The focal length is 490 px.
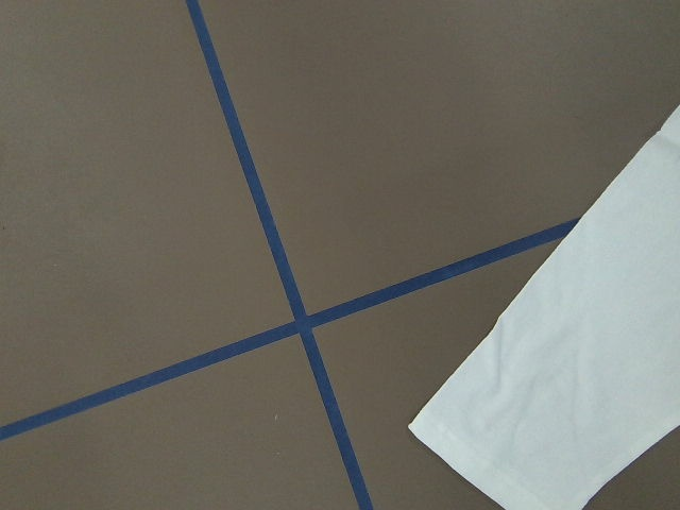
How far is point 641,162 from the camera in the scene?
37.6cm

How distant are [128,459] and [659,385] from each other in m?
0.397

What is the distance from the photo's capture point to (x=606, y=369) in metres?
0.359

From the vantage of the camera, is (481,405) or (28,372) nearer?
(481,405)

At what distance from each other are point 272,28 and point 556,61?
0.750ft

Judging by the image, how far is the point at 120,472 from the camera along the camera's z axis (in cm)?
37.3

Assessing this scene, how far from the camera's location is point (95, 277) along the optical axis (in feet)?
1.279

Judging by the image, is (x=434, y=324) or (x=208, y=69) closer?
(x=434, y=324)

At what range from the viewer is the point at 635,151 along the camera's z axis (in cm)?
37.8

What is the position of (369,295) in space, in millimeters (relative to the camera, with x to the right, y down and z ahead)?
(22, 29, 376)

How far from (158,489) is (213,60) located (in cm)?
33.9

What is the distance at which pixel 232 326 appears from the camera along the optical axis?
380mm

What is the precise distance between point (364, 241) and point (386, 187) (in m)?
0.046

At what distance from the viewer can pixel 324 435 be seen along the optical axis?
367 millimetres

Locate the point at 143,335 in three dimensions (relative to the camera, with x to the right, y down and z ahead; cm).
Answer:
(-15.2, 6.0, 38.3)

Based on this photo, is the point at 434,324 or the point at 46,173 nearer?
the point at 434,324

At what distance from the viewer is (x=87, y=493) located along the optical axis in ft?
1.222

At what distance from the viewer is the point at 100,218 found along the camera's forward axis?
39.5 cm

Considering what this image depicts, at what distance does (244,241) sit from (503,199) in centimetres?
20.2

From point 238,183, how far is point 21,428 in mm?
254

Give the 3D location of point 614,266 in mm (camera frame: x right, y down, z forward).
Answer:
(204, 6, 368)
